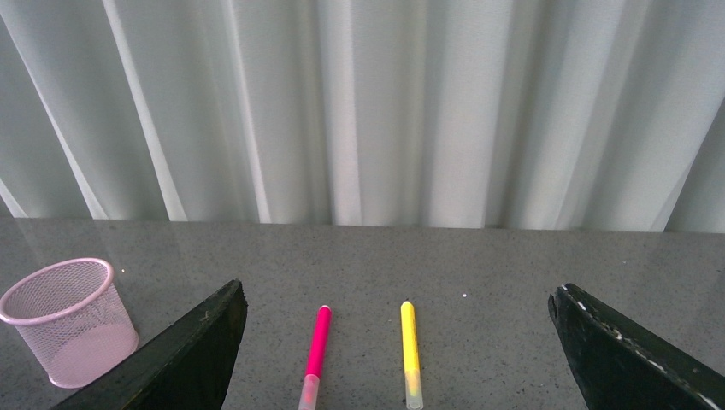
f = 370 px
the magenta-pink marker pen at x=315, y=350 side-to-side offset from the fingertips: Left 6.2 centimeters
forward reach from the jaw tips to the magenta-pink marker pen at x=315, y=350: 19.8 centimeters
